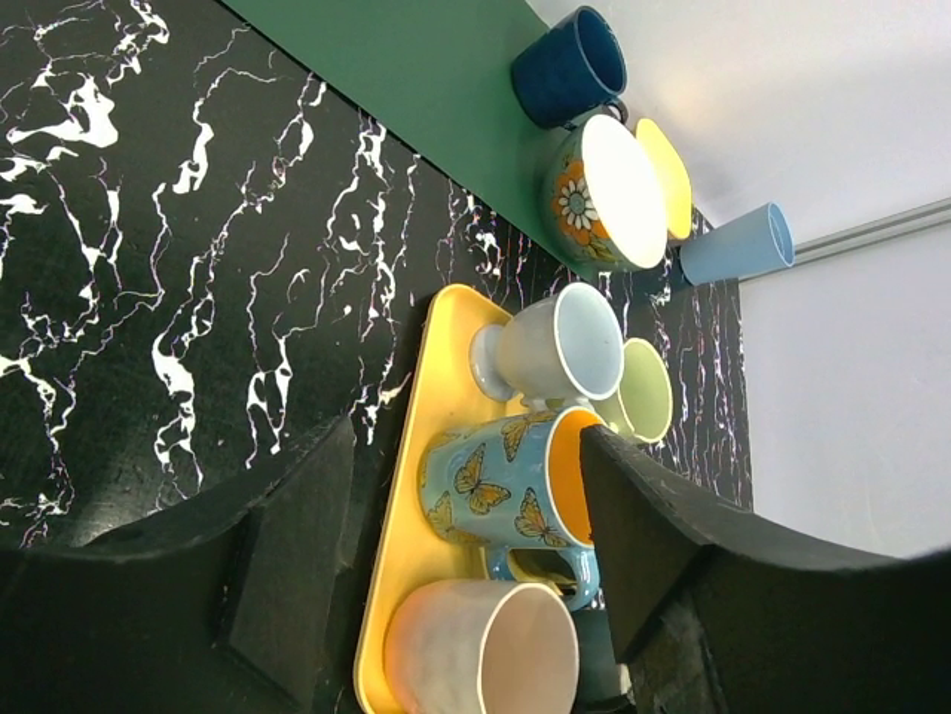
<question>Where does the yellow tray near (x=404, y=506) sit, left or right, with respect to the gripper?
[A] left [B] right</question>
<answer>A</answer>
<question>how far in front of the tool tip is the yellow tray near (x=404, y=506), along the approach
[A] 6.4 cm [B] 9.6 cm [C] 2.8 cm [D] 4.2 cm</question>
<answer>B</answer>
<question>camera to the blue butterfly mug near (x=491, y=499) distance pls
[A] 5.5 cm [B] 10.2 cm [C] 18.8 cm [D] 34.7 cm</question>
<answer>D</answer>
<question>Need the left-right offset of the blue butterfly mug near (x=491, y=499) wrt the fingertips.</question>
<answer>0.9 cm right</answer>
